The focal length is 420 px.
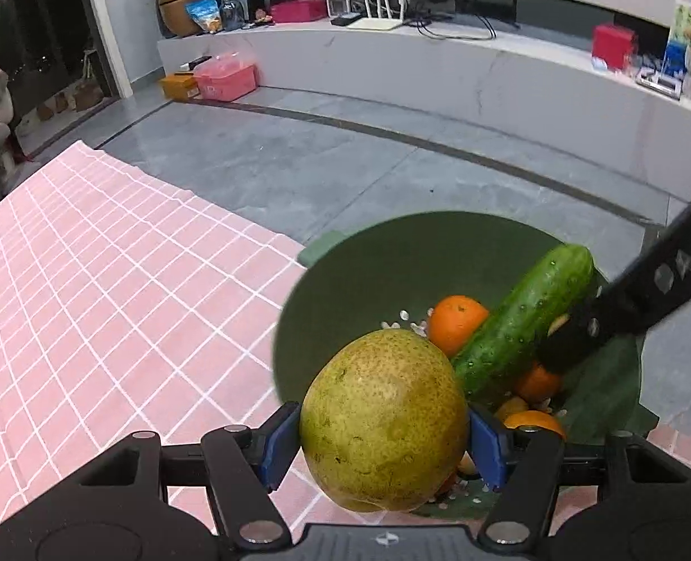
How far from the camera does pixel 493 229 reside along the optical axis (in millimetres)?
266

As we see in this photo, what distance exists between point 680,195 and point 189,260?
1340 millimetres

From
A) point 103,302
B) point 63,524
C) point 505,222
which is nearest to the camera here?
point 63,524

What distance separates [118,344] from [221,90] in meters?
1.783

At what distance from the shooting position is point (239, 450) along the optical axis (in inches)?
3.50

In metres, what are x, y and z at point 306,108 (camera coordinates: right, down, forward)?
(-0.169, -0.706, 1.608)

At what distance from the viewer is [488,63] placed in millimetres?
1166

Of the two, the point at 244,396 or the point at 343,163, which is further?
the point at 343,163

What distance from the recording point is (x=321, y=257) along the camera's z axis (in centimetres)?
24.7

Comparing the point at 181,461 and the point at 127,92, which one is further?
the point at 127,92

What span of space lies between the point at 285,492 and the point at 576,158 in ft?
4.357

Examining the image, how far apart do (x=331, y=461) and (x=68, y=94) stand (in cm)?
407.7

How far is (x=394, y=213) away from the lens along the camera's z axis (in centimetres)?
105.6

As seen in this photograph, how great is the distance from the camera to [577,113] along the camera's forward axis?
1.075m

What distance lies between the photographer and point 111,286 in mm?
388

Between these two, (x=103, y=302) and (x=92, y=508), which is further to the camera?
(x=103, y=302)

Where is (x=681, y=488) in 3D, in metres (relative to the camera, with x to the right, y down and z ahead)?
(0.063, 0.039, 0.052)

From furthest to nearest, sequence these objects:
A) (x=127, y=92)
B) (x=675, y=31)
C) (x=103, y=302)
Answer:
(x=127, y=92), (x=675, y=31), (x=103, y=302)

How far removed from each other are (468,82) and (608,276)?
0.818 metres

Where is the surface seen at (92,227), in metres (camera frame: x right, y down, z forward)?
(-0.337, -0.075, 0.480)

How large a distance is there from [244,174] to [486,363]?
4.017 feet

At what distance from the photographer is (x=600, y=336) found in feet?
0.354

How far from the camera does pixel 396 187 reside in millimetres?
1133
